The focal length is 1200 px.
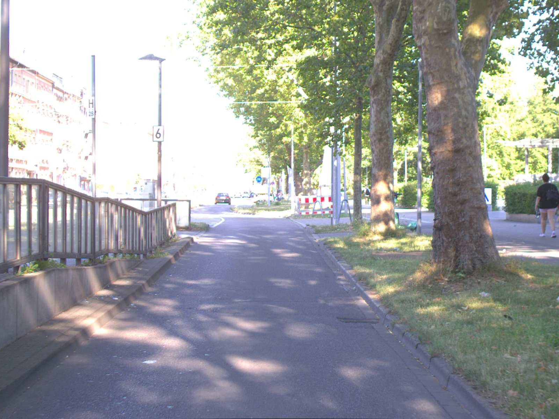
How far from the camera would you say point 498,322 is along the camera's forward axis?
1294 cm

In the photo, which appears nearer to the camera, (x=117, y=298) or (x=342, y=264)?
(x=117, y=298)

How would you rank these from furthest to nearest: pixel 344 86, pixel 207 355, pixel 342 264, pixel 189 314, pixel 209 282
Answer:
pixel 344 86 → pixel 342 264 → pixel 209 282 → pixel 189 314 → pixel 207 355

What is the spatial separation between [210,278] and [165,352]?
9.29 meters

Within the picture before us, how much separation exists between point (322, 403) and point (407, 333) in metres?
4.28

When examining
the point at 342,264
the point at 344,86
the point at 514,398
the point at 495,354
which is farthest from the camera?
the point at 344,86

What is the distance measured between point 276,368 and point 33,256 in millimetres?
2969

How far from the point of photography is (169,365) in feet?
35.2

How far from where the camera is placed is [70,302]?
43.4 feet

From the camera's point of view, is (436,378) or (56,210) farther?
(56,210)

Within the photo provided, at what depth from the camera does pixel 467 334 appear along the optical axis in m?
12.1

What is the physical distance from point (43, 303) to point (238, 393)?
10.4ft

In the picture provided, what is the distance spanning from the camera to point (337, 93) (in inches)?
1615

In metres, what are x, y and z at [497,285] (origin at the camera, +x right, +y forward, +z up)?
(2.93, 16.05, -1.01)

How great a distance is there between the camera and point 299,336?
43.0 feet

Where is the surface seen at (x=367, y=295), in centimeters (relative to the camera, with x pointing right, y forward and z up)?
(134, 1835, -132)

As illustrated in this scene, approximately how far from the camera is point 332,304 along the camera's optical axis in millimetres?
16821

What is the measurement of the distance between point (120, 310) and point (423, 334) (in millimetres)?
3793

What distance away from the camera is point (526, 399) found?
26.2ft

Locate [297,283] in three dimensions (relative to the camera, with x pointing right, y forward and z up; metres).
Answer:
(0.30, 20.12, -1.24)

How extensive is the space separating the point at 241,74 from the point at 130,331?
180 feet

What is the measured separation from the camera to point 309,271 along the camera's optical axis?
2249 cm

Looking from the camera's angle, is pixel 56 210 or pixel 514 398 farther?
pixel 56 210
